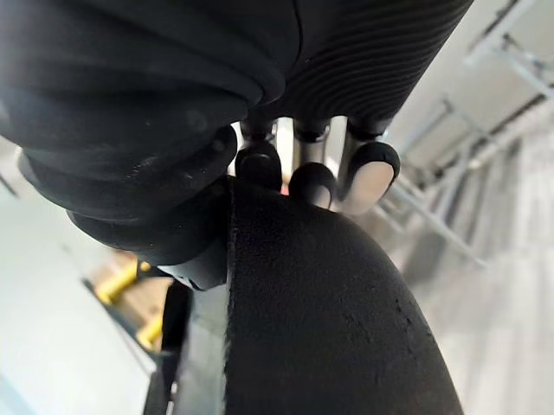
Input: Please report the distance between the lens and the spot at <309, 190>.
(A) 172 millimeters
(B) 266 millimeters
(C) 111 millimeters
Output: C
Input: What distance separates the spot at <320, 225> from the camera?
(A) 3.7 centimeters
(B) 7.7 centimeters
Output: B
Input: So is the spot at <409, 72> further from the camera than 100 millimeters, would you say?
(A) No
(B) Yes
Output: A
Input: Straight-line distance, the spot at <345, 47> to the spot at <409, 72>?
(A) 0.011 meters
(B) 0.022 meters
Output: B
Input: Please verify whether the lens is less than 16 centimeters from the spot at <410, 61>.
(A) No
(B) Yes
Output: B
